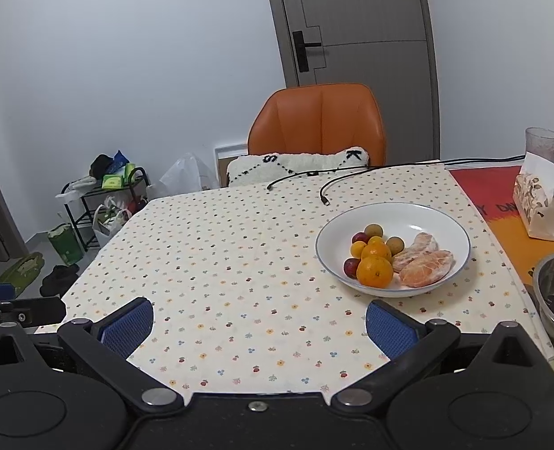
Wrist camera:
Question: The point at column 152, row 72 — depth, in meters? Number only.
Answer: 1.796

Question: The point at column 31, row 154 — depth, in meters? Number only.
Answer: 2.094

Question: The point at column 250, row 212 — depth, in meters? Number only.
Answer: 0.656

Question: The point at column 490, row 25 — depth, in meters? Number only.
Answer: 0.938

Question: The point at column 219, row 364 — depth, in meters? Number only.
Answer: 0.338

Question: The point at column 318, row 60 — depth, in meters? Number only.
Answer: 1.707

